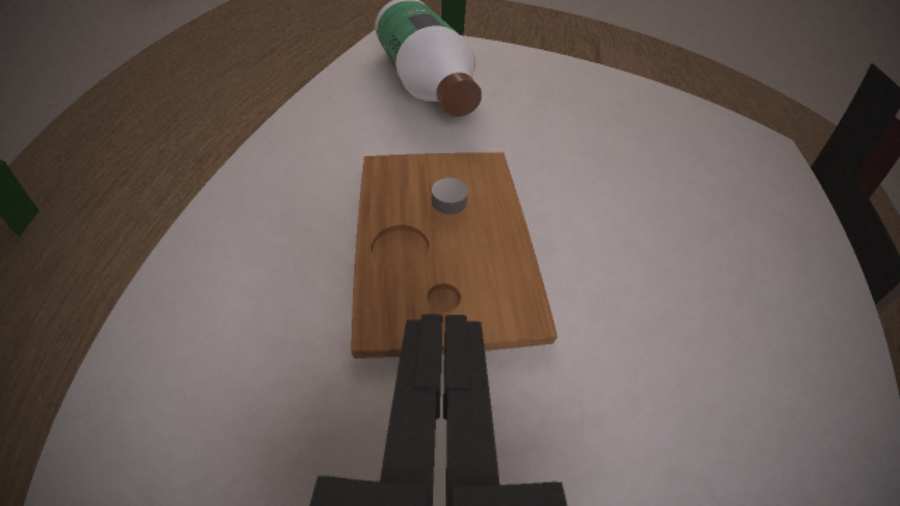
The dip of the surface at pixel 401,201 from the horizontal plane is 0°.
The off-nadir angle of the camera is 38°.
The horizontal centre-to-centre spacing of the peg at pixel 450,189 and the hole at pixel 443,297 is 2.6 inches.
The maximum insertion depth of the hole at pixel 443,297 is 0.2 inches.
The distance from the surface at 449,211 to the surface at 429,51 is 5.3 inches.
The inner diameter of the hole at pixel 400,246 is 1.2 inches.
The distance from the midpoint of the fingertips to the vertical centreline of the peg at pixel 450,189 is 4.2 inches.
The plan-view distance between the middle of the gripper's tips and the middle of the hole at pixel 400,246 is 3.0 inches.
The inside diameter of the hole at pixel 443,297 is 0.6 inches.
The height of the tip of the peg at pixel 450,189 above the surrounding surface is 0.4 inches.
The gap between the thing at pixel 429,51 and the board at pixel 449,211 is 1.3 inches.
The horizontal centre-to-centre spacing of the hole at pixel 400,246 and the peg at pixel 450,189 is 1.7 inches.
